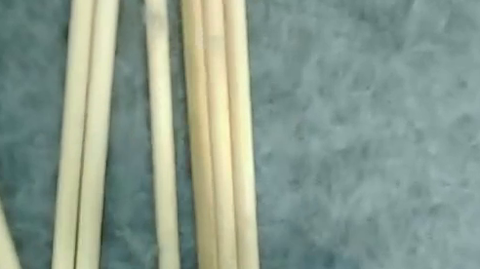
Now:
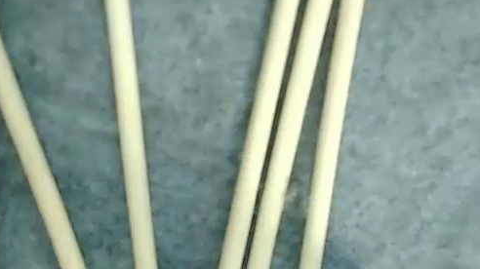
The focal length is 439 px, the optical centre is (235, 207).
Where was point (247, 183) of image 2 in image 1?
[60, 249]
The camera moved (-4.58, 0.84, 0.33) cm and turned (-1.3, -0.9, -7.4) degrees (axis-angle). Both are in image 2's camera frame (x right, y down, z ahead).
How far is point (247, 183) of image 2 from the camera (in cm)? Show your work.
Same point in image 1: (60, 249)
Lens distortion: small
Corrected for the turn = (60, 249) rotated by (1.3, 0.9, 7.4) degrees = (65, 217)
Disparity in x = 65 - 247 = -182 px
Pixels from centre = 65 - 235 = -170 px
Depth = (focal length * move right - pixels from centre * move ahead) / disparity = (439 * (-4.58) - (-170) * 0.33) / (-182) = (-2010.62 - (-56.1)) / (-182) = -1954.52 / (-182) = 10.7 cm
